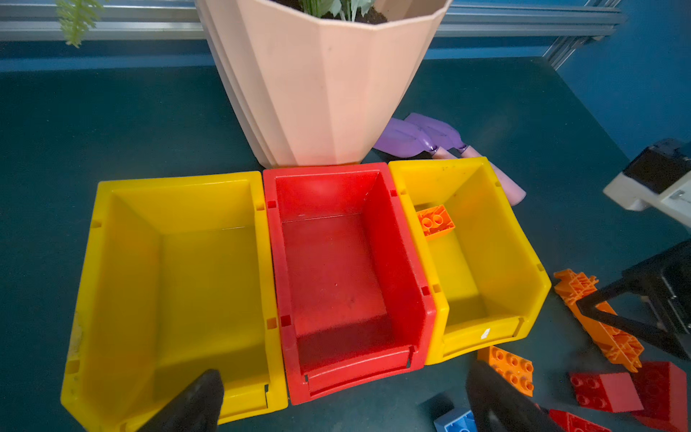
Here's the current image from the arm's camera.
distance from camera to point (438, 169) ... 25.6 cm.
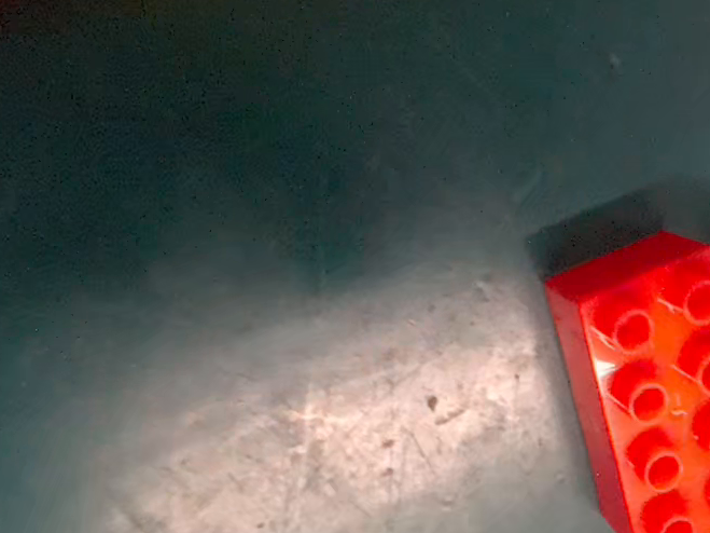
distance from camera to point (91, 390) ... 15.7 cm.
